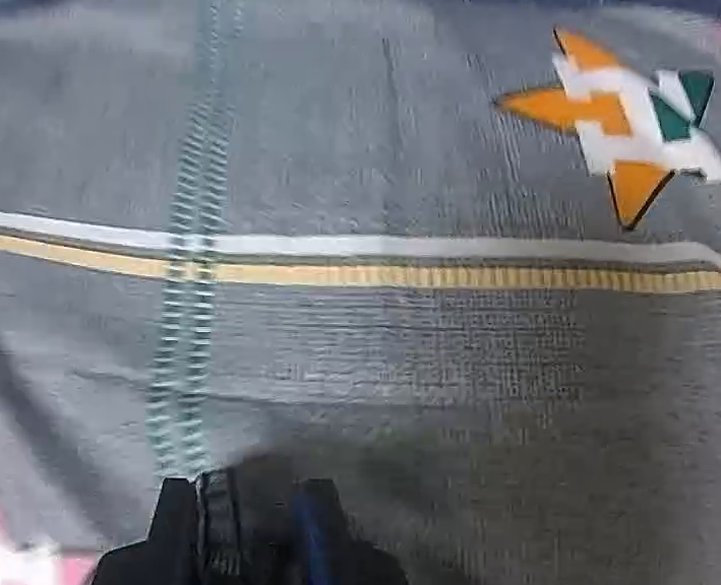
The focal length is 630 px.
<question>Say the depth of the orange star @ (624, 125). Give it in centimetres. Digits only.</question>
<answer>21</answer>
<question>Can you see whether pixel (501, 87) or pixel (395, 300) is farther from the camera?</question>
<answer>pixel (501, 87)</answer>
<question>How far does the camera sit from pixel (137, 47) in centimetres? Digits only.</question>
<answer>25</answer>
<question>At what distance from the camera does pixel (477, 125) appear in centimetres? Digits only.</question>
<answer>22</answer>
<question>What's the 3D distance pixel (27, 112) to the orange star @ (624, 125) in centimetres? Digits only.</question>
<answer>24</answer>
